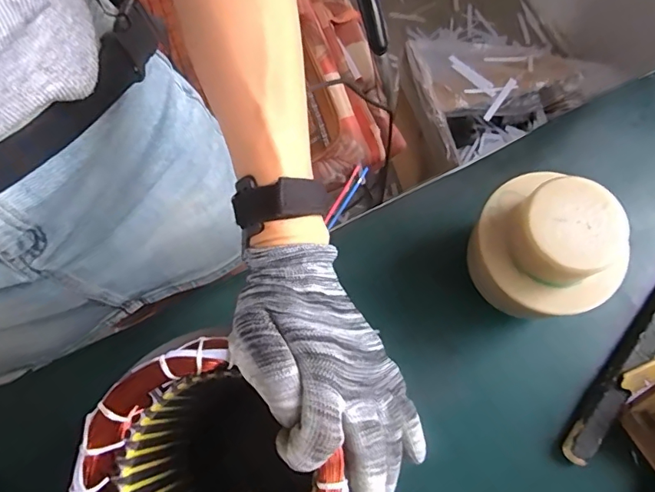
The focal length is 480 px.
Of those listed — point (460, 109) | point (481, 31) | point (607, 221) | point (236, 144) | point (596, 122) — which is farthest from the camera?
point (481, 31)

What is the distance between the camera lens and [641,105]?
49.9 centimetres

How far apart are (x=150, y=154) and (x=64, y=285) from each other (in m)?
0.142

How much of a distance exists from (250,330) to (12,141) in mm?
201

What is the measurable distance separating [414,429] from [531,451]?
17.4 centimetres

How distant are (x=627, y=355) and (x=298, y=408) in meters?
0.328

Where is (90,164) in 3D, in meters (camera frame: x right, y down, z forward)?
(-0.173, -0.060, 0.358)

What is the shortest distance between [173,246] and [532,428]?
386 mm

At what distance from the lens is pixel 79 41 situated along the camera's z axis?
0.298 metres

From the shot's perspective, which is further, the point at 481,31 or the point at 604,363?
the point at 481,31

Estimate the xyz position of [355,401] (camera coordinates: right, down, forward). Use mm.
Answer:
(15, 80, 244)

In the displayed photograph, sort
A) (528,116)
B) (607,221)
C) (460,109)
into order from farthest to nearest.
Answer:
(528,116) > (460,109) > (607,221)

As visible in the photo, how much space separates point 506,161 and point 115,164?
365 millimetres

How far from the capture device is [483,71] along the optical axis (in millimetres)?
952

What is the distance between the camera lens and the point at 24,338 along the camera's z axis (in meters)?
0.493

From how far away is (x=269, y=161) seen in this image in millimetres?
281

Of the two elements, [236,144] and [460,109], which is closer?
[236,144]

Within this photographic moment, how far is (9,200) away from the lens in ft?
1.058

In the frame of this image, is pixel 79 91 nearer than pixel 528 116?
Yes

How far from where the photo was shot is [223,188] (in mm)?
485

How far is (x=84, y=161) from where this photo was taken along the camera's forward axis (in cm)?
35.3

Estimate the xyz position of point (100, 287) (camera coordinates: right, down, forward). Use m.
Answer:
(-0.219, 0.040, 0.471)

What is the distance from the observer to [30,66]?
0.918 feet
